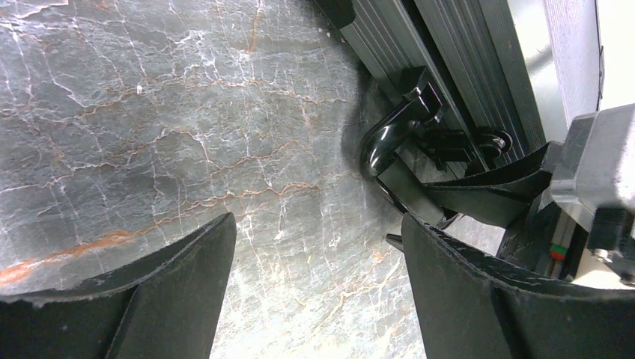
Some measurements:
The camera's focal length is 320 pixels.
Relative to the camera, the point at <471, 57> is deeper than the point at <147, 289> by 9.5cm.
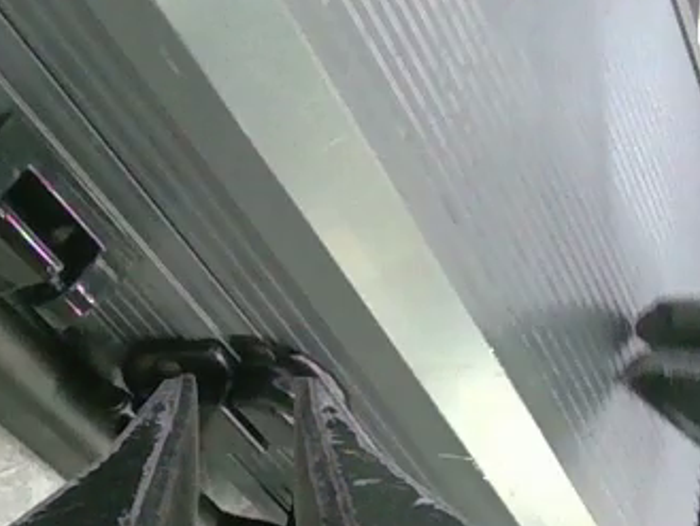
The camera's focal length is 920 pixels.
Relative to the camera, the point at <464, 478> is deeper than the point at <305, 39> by 6.4cm.
